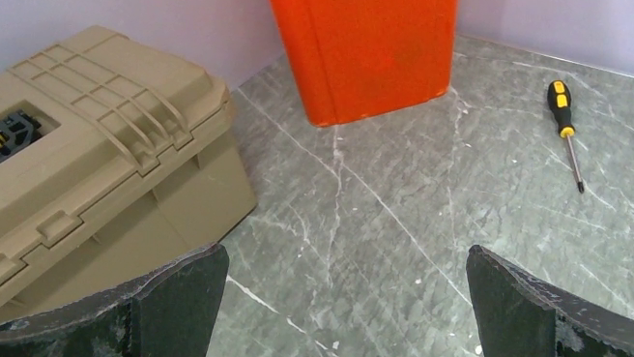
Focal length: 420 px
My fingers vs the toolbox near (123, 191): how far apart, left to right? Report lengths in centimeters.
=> 20.4 centimeters left
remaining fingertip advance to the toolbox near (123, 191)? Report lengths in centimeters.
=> 15.3 centimeters
